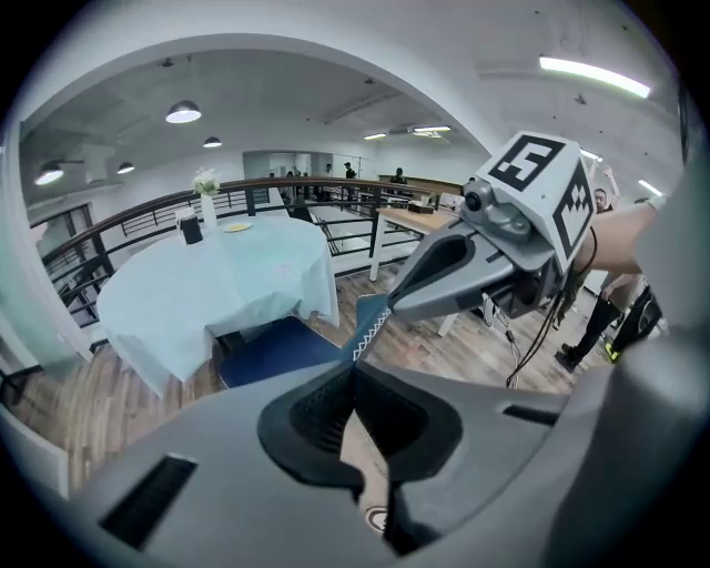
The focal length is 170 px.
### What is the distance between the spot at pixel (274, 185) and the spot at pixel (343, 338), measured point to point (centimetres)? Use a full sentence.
A straight line from the spot at pixel (274, 185) to the spot at pixel (343, 338) would be 124.6cm long.

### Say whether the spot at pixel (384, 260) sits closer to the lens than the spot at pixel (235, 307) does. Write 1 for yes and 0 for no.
0

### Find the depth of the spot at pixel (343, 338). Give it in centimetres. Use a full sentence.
The depth of the spot at pixel (343, 338) is 115.3cm.

